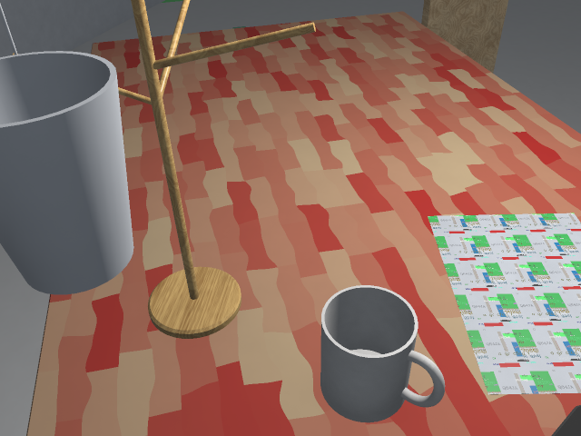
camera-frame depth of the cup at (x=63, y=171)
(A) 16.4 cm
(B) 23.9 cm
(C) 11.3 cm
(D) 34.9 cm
B
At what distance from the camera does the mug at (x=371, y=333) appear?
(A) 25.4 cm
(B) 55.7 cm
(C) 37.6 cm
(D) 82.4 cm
B
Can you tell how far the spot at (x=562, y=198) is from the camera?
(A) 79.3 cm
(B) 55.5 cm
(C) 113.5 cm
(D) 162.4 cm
A
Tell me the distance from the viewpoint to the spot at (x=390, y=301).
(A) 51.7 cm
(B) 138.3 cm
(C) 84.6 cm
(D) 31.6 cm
A
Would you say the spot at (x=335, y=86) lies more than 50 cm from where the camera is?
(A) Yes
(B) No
A
